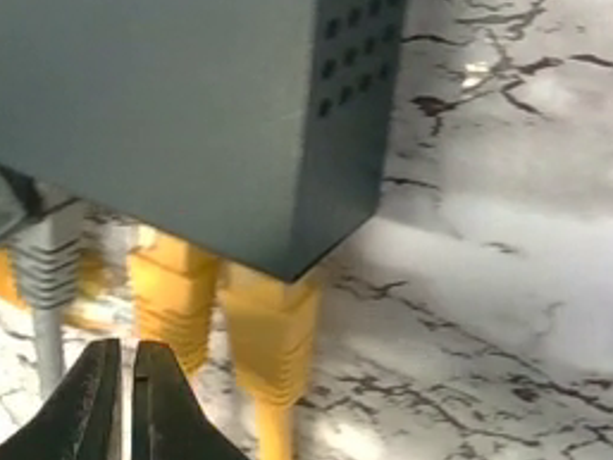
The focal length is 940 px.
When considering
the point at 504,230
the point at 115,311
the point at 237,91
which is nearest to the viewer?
the point at 237,91

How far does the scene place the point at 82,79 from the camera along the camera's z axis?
124mm

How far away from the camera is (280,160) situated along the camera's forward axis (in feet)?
0.372

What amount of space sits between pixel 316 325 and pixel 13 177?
0.056m

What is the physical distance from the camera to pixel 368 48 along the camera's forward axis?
0.386 ft

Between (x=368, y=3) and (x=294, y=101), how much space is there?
16mm

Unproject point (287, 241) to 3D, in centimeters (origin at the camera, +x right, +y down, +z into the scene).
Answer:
(-0.3, 0.2, 11.8)

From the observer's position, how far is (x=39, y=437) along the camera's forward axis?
0.098 metres

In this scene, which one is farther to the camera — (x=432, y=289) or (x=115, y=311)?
(x=115, y=311)

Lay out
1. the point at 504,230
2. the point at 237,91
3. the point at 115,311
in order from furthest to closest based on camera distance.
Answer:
the point at 115,311, the point at 504,230, the point at 237,91

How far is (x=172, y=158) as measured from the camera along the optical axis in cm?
12.2

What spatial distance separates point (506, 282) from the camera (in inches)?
5.33

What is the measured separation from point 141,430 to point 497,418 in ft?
0.209

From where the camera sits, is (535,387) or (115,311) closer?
(535,387)

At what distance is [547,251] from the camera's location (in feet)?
0.426

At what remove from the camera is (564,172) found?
12.4 cm

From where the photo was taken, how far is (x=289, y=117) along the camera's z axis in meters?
0.110

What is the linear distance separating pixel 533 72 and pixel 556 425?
5.2 cm

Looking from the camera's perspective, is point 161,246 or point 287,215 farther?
point 161,246

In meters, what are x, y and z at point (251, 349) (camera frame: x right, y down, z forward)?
(-0.009, 0.019, 0.149)

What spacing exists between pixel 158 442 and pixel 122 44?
0.167ft

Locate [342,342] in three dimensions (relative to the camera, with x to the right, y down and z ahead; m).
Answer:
(0.005, 0.018, 0.156)

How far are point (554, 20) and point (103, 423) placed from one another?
0.234 ft
